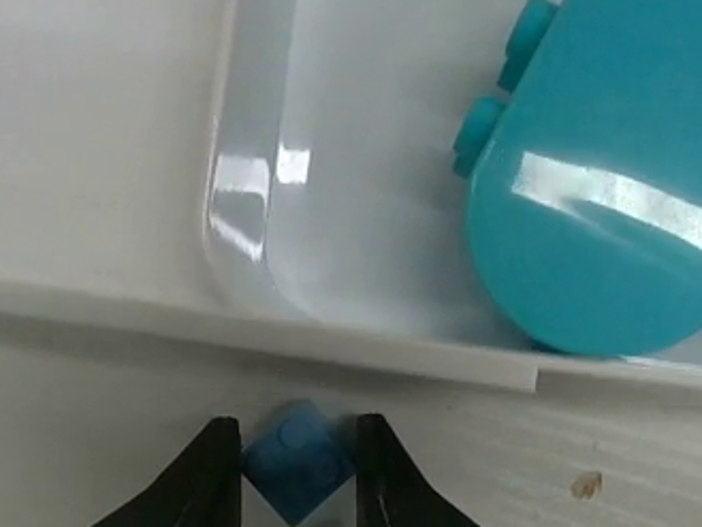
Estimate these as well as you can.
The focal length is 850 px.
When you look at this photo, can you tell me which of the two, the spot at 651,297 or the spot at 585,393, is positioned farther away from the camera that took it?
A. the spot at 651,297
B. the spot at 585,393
B
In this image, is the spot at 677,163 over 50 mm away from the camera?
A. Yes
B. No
A
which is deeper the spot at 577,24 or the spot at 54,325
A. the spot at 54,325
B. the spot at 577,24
A
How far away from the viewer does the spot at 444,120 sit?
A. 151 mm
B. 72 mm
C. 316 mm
A
